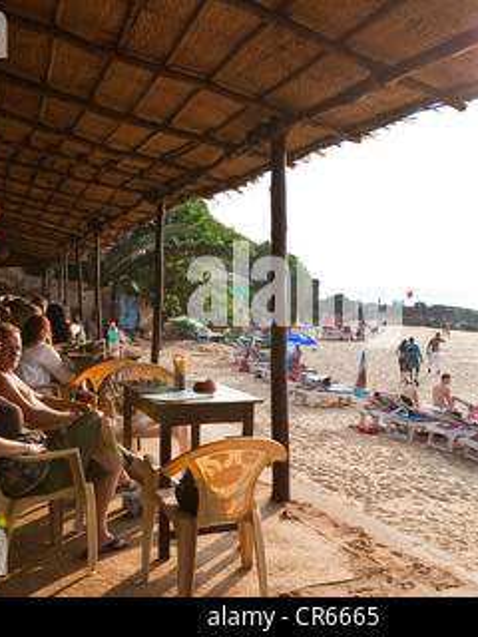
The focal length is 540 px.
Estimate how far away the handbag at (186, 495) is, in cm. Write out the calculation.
Endpoints: (185, 471), (195, 516)
Physical size ≈ 22.1 cm
Size in pixels = √((195 − 185)² + (516 − 471)²) = 46 px
Depth = focal length × physical size ÷ size in pixels = 540 × 22.1 ÷ 46 = 259.4 cm
